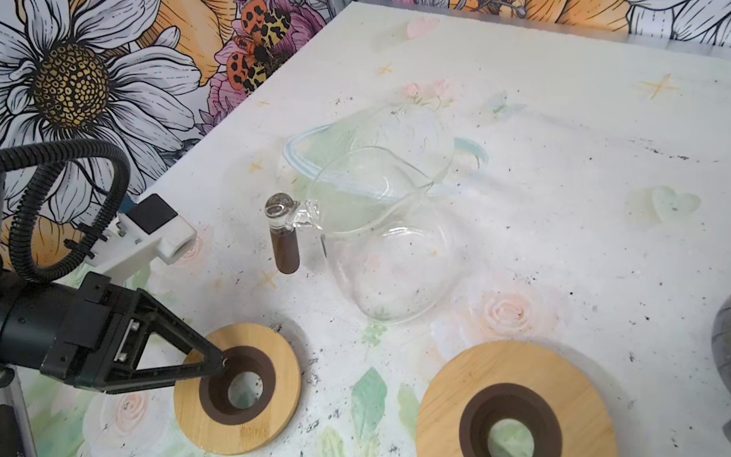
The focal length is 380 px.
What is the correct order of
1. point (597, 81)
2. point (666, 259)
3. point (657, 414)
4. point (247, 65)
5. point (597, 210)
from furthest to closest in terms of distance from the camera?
point (247, 65)
point (597, 81)
point (597, 210)
point (666, 259)
point (657, 414)

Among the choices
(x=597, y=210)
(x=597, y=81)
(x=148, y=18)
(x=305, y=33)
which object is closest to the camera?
(x=597, y=210)

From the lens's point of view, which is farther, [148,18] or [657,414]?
[148,18]

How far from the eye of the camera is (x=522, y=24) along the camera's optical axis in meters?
0.521

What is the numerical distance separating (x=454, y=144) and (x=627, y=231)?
19.2 cm

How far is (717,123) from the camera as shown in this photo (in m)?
0.324

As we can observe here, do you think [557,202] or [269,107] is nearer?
[557,202]

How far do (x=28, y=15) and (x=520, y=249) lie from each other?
2.045 feet

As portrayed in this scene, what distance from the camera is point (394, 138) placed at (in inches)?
18.36

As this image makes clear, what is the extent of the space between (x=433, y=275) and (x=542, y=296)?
9.3 cm

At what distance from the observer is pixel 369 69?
22.67 inches

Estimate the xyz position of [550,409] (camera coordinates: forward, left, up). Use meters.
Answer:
(0.220, -0.116, -0.106)

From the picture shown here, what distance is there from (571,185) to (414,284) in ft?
0.540

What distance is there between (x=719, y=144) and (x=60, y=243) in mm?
819

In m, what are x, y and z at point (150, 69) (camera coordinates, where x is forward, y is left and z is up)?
(0.617, 0.314, 0.214)

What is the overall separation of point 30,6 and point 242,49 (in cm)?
26.4

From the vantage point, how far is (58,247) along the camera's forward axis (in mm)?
612

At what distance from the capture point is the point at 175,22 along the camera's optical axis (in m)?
0.620

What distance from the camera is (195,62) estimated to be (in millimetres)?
654

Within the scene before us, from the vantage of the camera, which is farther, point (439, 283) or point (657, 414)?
point (439, 283)

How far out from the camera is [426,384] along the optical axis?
0.928 ft

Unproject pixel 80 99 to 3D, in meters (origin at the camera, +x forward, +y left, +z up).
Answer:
(0.576, 0.387, 0.161)

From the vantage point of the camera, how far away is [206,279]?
0.443 meters
